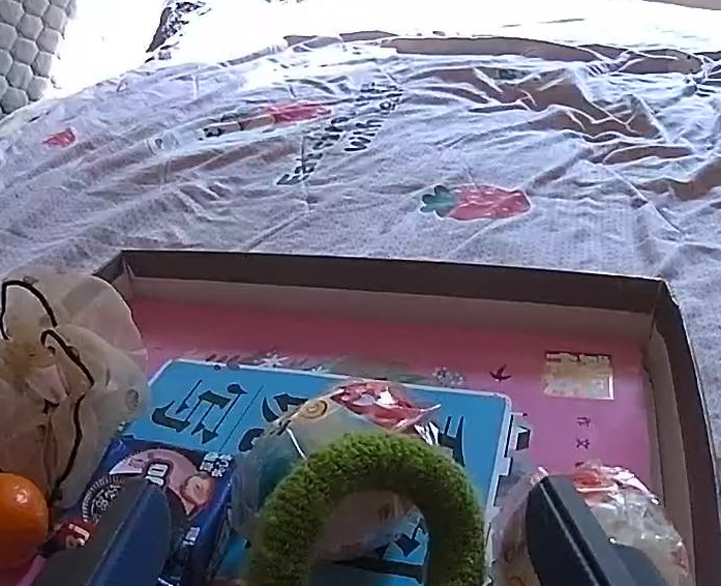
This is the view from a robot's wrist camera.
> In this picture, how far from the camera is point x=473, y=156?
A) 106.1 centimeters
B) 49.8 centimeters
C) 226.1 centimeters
B
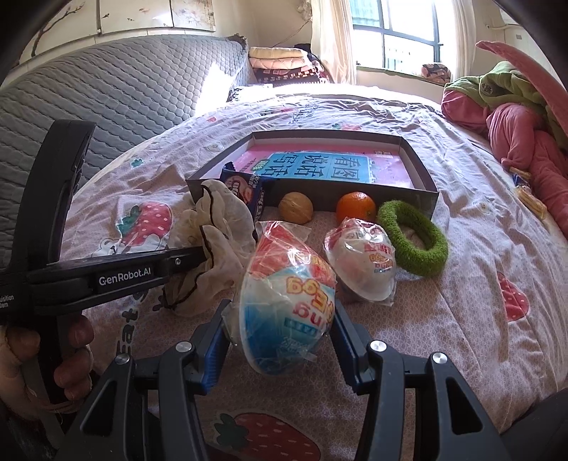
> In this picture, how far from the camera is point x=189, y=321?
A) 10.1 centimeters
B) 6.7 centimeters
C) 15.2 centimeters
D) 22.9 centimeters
C
